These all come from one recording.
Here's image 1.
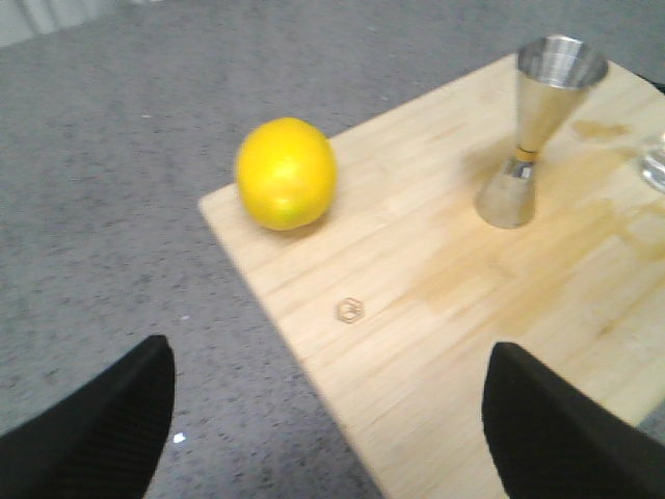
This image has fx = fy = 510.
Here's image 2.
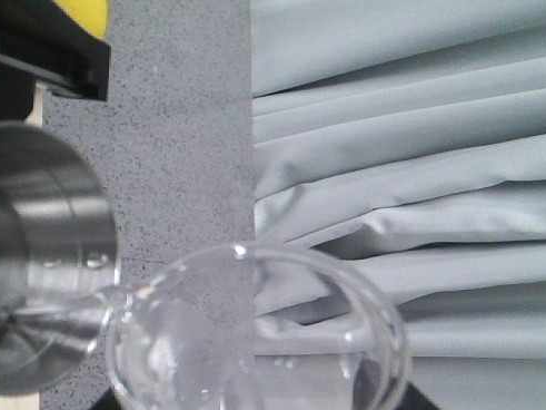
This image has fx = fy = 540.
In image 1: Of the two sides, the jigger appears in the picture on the right.
